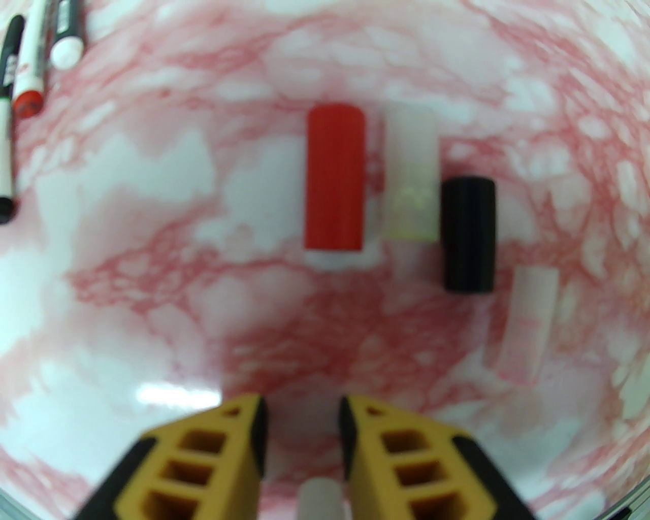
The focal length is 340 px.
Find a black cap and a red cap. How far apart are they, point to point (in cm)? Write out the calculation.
Black cap: at (468, 214), depth: about 8.1 cm
Red cap: at (335, 127), depth: about 8.2 cm
Difference in the image plane: about 4.1 cm
Depth difference = 8.2 - 8.1 = 0.1 cm
Straight-line distance = sqrt(difference in the image plane^2 + depth difference^2) = sqrt(4.1^2 + 0.1^2) = 4.1 cm
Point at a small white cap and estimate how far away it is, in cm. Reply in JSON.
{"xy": [66, 53], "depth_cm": 9.6}
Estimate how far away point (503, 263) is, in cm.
9.1
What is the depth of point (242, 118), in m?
0.099
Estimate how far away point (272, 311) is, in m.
0.096
